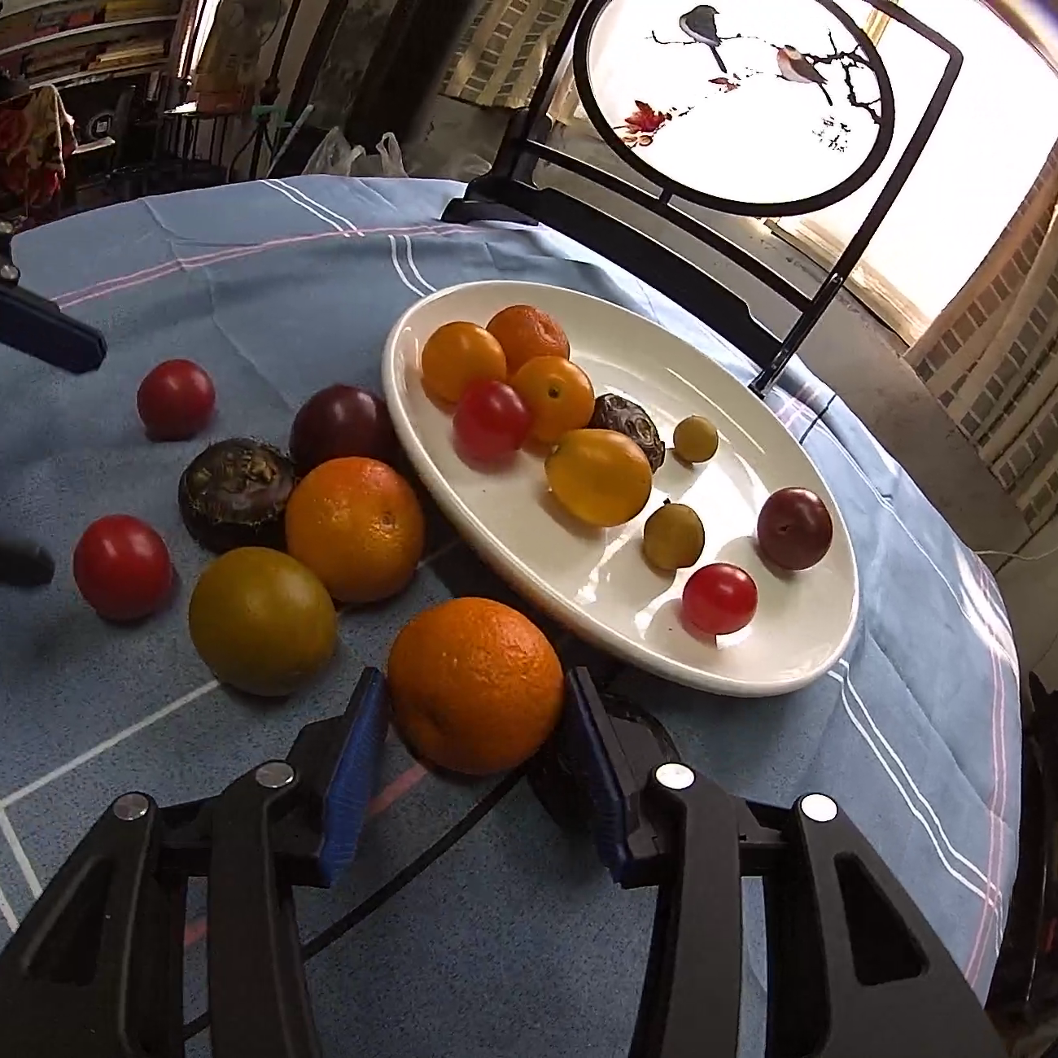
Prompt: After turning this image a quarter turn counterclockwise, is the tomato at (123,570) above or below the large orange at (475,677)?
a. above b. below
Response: b

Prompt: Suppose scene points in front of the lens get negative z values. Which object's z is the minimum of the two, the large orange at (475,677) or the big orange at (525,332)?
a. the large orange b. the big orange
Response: b

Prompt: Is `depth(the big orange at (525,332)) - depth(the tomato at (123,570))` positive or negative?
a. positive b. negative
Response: a

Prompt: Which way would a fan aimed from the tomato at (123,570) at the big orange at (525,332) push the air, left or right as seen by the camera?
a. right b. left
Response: a

